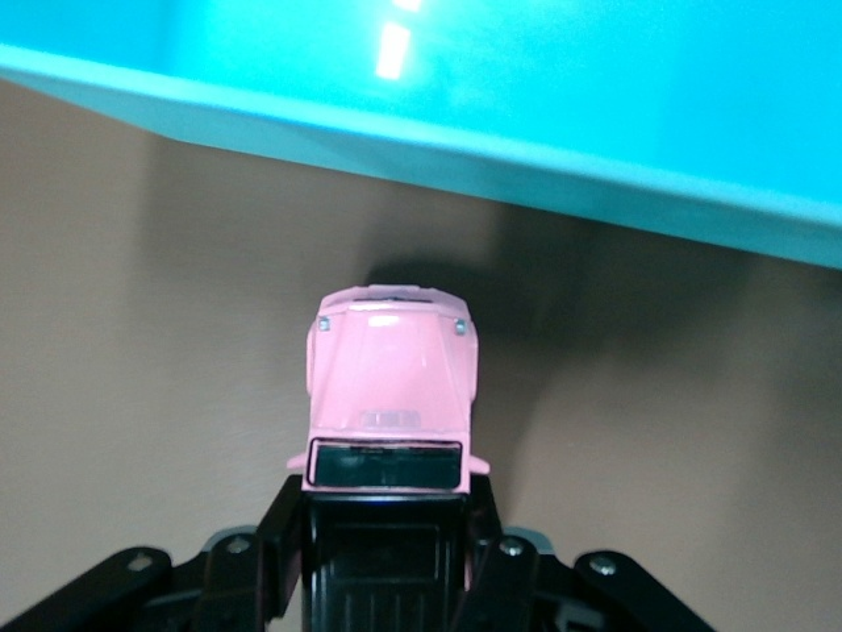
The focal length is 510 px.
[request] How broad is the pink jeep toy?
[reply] 0.048 metres
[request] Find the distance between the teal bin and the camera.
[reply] 0.185 metres
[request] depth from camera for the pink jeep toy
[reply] 0.145 metres
